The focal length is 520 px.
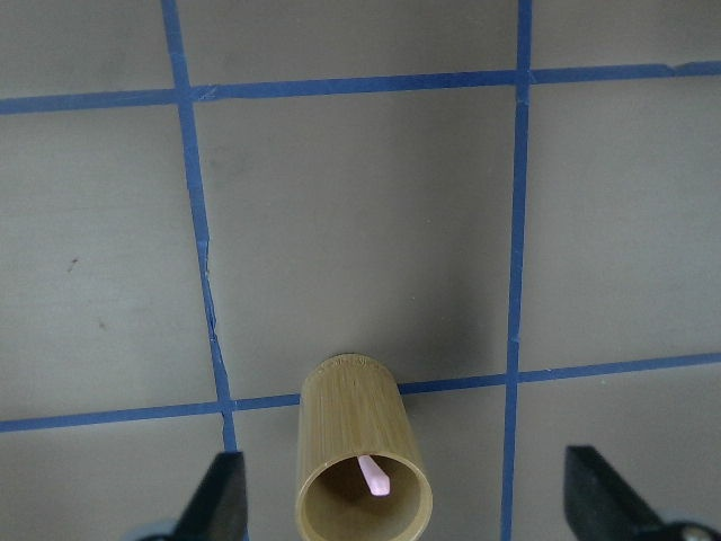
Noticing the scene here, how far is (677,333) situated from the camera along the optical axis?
0.441 metres

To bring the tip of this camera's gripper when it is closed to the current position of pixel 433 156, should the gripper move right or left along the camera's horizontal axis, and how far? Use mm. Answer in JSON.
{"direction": "right", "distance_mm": 39}

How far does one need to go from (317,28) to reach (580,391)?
1.169 ft

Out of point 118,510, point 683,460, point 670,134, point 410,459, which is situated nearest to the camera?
point 410,459

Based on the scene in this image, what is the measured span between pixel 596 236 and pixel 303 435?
0.268m

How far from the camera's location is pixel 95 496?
1.423ft

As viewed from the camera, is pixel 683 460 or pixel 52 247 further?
pixel 683 460

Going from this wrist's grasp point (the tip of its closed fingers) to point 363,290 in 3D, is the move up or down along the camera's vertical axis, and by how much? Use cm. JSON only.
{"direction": "up", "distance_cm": 4.3}

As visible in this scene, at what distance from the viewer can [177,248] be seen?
1.256ft

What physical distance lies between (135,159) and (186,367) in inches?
6.35

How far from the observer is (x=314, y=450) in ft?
1.037

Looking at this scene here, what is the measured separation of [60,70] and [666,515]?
0.628 metres

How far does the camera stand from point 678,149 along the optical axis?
396mm

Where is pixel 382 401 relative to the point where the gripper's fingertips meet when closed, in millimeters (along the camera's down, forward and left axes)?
(32, 198, -2)

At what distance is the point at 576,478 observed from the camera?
0.137 metres

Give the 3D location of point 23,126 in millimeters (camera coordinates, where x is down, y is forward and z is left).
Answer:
(-97, 350, 228)

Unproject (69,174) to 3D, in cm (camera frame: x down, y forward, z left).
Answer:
(-6.7, 36.1, 20.3)

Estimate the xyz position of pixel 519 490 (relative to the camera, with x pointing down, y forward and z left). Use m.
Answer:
(0.198, 0.471, -0.141)

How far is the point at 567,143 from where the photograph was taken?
1.270 ft

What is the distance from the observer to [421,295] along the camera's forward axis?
1.347 ft

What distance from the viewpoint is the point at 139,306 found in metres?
0.392

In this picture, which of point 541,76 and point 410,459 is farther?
point 541,76

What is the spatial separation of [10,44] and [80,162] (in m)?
0.083

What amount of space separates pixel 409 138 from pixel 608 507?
0.976 ft

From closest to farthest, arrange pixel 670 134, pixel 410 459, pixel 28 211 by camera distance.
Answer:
1. pixel 410 459
2. pixel 28 211
3. pixel 670 134

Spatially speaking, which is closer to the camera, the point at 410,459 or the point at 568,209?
the point at 410,459

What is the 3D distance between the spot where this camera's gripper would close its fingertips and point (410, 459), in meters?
0.154
